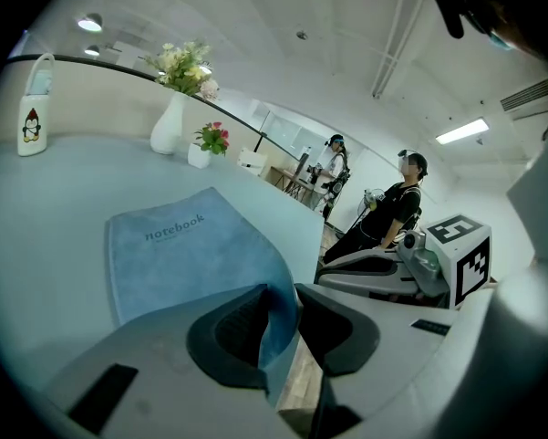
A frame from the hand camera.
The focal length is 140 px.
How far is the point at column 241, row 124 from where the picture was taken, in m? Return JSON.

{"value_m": 0.88}

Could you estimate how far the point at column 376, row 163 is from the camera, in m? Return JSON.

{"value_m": 2.70}

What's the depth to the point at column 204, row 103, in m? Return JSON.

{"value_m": 0.55}

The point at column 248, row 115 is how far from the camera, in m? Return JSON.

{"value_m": 3.55}

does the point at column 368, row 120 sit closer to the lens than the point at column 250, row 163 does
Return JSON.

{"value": false}

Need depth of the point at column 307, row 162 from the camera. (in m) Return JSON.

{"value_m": 3.46}

